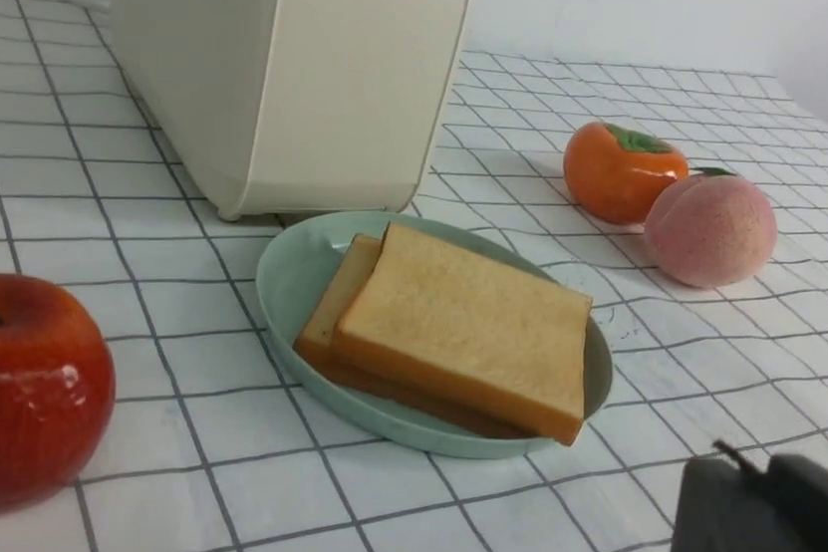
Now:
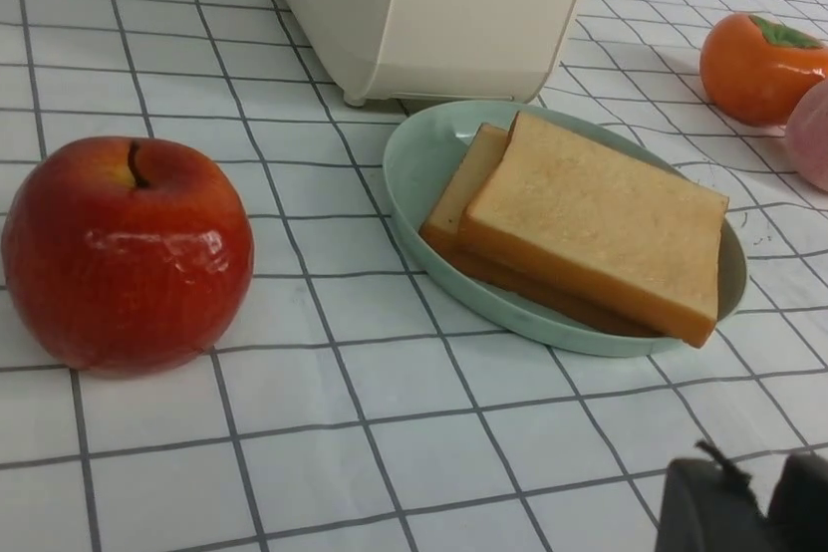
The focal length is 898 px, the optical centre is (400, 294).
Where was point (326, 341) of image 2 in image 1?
[199, 463]
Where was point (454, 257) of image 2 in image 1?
[329, 369]
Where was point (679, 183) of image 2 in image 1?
[545, 286]
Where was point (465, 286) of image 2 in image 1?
[340, 398]
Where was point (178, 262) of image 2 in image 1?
[31, 400]
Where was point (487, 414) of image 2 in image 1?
[366, 527]
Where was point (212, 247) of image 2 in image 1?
[68, 382]
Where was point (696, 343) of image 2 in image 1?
[566, 441]
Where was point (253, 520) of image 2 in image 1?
out of view
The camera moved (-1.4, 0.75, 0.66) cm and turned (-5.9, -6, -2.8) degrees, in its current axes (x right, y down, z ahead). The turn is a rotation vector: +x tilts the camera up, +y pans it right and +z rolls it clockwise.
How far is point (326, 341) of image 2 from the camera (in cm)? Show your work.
Same point in image 1: (199, 463)
Lens distortion: small
With the camera's turn undone = (199, 463) rotated by (5.9, 6, 2.8) degrees = (292, 359)
Disparity in x = 292 − 326 = -34 px
Pixels from centre = 292 − 400 = -108 px
Depth = (focal length × move right − pixels from centre × move ahead) / disparity = (898 × (-1.4) − (-108) × 0.66) / (-34) = (-1257.2 − (-71.28)) / (-34) = -1185.92 / (-34) = 34.9 cm
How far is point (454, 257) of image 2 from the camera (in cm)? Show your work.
Same point in image 1: (329, 369)
Lens distortion: small
With the camera's turn undone = (329, 369) rotated by (5.9, 6, 2.8) degrees = (422, 275)
Disparity in x = 422 − 454 = -32 px
Pixels from centre = 422 − 400 = 22 px
Depth = (focal length × move right − pixels from centre × move ahead) / disparity = (898 × (-1.4) − 22 × 0.66) / (-32) = (-1257.2 − 14.52) / (-32) = -1271.72 / (-32) = 39.7 cm
